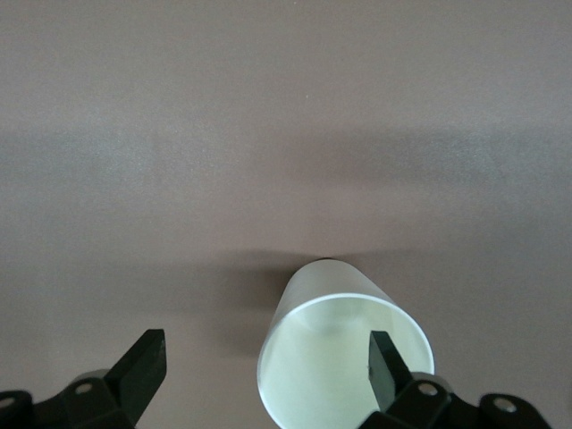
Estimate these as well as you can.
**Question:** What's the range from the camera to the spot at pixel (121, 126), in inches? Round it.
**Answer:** 8 inches

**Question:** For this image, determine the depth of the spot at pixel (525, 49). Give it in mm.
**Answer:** 203 millimetres

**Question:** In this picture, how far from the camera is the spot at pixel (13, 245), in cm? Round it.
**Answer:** 23 centimetres

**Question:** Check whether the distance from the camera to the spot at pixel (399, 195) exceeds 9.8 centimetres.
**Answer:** yes

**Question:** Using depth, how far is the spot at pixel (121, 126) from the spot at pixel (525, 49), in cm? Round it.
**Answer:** 25 centimetres

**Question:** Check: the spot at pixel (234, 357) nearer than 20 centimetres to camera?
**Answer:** no

